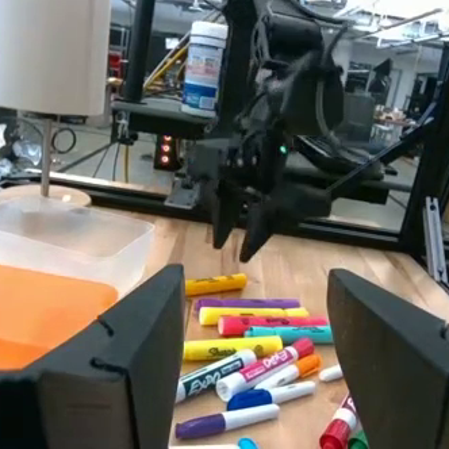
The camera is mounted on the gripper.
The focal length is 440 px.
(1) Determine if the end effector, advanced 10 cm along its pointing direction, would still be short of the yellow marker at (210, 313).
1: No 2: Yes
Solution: 2
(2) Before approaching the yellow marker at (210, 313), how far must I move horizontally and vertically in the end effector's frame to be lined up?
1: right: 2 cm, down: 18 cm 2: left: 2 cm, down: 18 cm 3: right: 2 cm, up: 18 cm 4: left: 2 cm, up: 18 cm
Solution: 2
